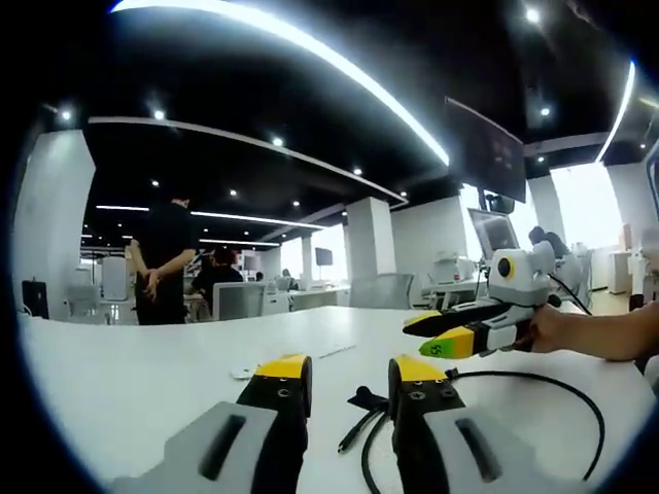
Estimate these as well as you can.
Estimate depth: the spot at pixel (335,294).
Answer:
2.94 meters
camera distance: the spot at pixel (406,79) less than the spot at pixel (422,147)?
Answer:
yes
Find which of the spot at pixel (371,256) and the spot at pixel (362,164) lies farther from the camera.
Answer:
the spot at pixel (371,256)
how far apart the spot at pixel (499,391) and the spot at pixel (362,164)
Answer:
3.74 meters
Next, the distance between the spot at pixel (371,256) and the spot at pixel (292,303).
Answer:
2.21 meters
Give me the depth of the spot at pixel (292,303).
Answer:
2.71 meters
